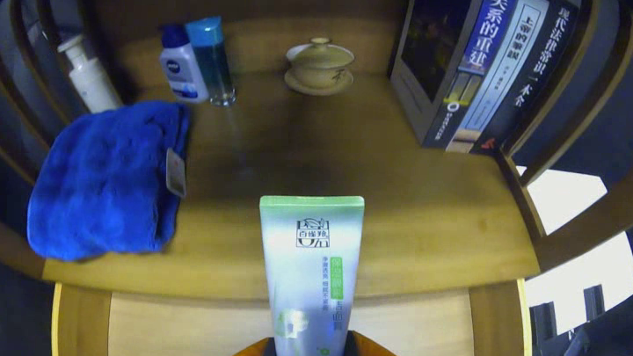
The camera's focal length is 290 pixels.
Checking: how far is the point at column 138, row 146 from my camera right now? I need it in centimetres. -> 23
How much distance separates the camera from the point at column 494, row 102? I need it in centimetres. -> 24
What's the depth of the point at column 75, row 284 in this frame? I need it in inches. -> 8
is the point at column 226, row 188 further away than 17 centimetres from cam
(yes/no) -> yes
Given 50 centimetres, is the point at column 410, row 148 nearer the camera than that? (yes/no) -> yes
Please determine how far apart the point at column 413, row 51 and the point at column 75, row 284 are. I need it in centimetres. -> 48
